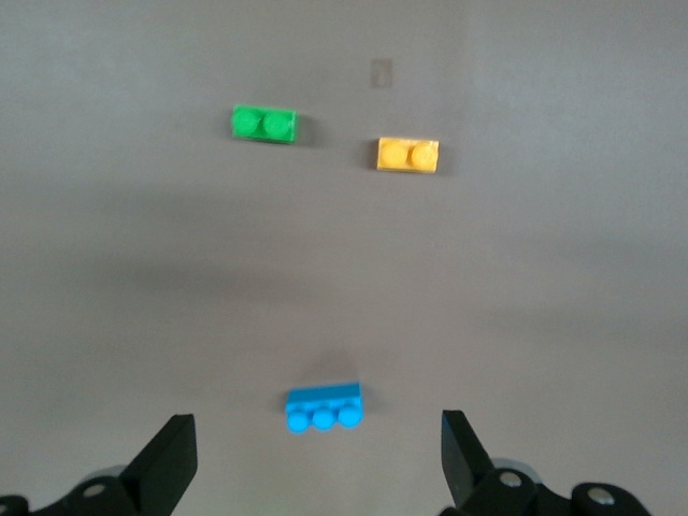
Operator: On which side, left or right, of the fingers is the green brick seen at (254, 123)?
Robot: Left.
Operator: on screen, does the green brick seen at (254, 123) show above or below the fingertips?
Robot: Above.
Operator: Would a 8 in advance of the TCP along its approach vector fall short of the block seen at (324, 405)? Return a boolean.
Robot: True
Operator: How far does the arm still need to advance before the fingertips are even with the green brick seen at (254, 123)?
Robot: 27.5 cm.
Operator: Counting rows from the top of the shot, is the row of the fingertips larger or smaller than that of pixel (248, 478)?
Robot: Smaller.
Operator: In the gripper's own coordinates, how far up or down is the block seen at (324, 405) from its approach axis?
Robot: Down: 14.6 cm.
